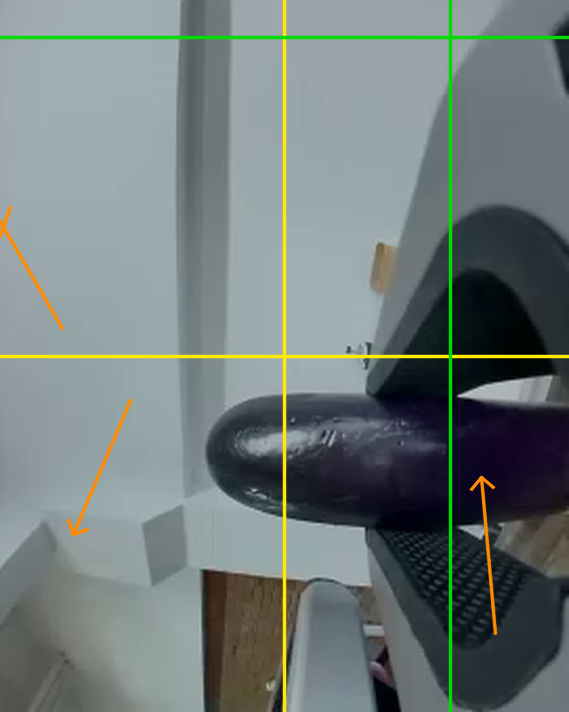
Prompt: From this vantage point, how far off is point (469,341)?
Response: It's roughly 91 mm from the lens.

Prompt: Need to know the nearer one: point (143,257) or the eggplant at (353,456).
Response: The eggplant at (353,456) is closer to the camera.

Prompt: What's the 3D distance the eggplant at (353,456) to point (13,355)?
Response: 1694 mm

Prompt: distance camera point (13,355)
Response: Its depth is about 1199 mm.

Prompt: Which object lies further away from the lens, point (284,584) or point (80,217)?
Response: Looks like point (284,584).

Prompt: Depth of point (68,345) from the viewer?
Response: It's roughly 1205 mm from the lens.

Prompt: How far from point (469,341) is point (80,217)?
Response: Somewhere around 1443 mm.

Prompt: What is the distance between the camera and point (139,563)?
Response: Close to 1198 mm.

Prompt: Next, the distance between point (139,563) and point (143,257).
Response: approx 1399 mm

